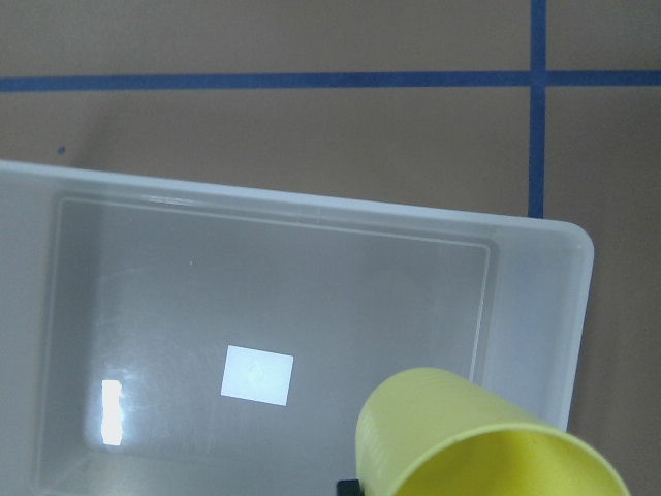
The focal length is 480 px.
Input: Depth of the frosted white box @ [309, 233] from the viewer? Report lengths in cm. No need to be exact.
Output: Around 31 centimetres.
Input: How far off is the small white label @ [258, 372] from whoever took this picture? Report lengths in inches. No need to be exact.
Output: I'd say 13 inches.
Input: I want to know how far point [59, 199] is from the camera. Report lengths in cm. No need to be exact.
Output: Approximately 32 centimetres.
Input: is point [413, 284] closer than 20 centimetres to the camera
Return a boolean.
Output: False
